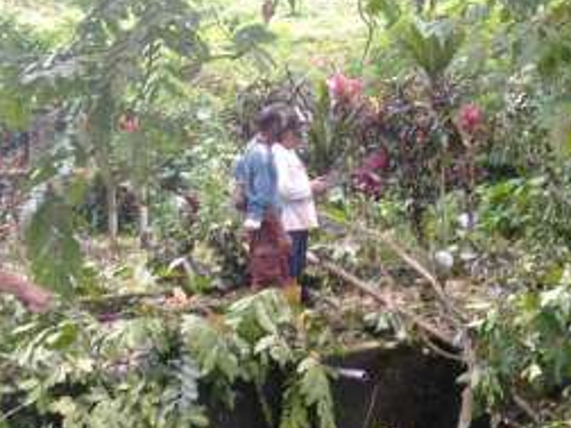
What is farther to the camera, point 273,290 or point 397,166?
point 397,166

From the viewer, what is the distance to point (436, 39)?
8.04ft

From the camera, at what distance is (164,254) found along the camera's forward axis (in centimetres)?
801

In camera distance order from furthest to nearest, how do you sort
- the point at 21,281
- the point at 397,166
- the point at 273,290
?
the point at 397,166 → the point at 273,290 → the point at 21,281

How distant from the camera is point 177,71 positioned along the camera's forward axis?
197 cm

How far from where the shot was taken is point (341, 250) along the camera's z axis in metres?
7.81

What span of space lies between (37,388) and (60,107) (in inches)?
135

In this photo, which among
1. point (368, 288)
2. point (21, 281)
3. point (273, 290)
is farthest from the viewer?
point (368, 288)

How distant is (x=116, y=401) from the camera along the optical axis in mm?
5108

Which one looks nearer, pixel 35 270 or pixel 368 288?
pixel 35 270

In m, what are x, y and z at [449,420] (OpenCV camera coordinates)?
(1.13, 1.43, 6.89)

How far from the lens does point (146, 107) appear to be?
1.97 m

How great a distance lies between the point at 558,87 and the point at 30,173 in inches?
41.2

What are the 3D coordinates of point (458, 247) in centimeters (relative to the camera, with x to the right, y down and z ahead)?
(139, 28, 805)

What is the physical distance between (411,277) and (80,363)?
10.6ft

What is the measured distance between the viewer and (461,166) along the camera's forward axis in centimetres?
866

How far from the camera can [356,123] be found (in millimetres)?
8941

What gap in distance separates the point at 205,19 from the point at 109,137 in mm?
370

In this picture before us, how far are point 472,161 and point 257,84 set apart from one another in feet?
9.35

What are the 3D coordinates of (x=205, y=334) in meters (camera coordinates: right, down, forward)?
(-0.43, 0.64, 5.34)

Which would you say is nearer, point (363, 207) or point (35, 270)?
point (35, 270)

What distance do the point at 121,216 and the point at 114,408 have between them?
5.27 meters

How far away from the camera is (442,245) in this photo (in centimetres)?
827
